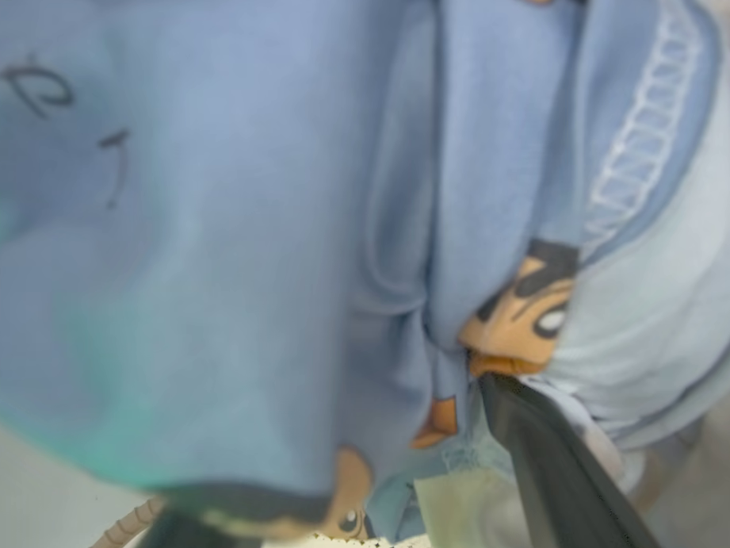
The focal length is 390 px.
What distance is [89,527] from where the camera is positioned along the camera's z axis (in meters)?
0.336

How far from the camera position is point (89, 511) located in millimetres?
342

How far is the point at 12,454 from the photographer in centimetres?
36.5

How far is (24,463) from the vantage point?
362 millimetres

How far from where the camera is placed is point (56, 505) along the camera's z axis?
345 mm

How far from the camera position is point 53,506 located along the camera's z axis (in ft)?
1.132

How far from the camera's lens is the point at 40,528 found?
0.338 m

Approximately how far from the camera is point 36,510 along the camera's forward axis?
34.4cm
